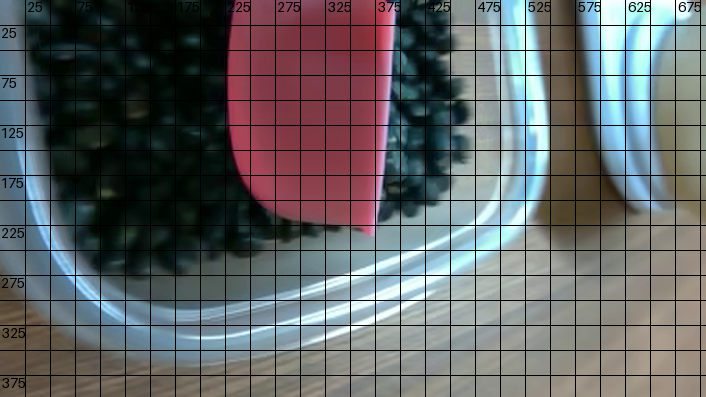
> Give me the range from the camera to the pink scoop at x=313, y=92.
12.2 cm
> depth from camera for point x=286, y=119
12.6 cm
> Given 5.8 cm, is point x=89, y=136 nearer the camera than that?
No
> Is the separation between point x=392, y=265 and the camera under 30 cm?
Yes
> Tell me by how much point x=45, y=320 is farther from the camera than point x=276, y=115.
3.6 cm
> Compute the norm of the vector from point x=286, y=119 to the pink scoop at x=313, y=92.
0.9 cm
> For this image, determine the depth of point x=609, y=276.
37.2 cm
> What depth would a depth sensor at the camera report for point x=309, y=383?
21.7 cm
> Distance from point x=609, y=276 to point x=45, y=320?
33.1 cm
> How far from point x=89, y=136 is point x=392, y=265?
8.4 cm
